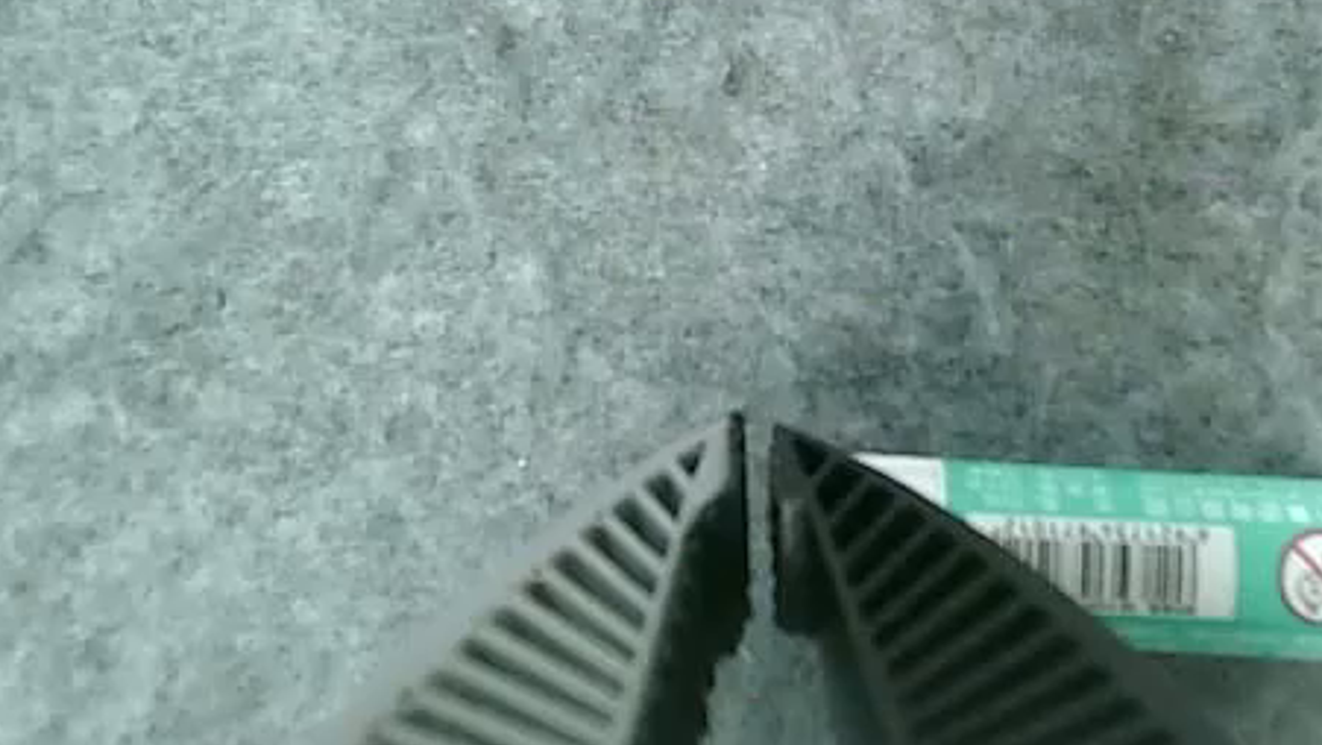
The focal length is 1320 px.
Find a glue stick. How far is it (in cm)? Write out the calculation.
Location: (1241, 570)
Edges: (1224, 652), (1234, 476)
Span in pixels = sqrt((1234 - 1224)**2 + (652 - 476)**2) = 176 px
True span ~ 1.8 cm
Depth = focal length * true span / span in pixels = 1320 * 1.8 / 176 = 13.5 cm
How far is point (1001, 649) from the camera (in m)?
0.10
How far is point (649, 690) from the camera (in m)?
0.09
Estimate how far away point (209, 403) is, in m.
0.16
